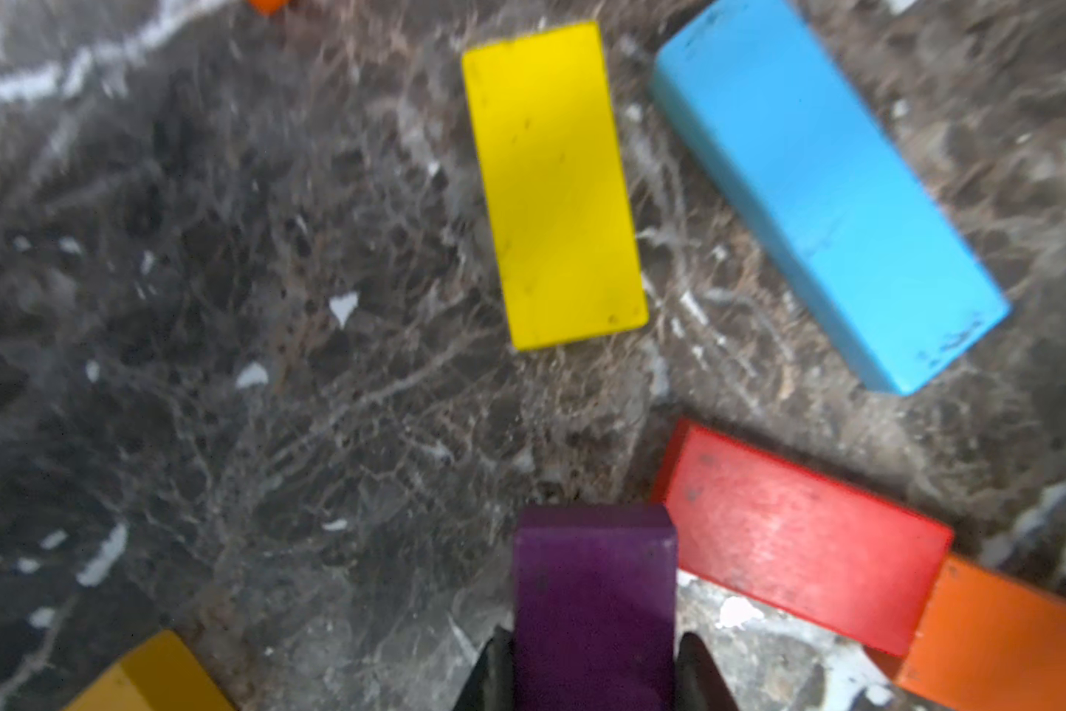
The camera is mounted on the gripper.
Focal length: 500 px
- object length the blue block located at (822, 176) (inches): 3.4
- more remote of the purple block located at (593, 582) and the yellow block located at (553, 184): yellow block
- width of the yellow block located at (553, 184) in scene (inches): 1.2
- the red block located at (799, 536) major axis length (inches): 2.4
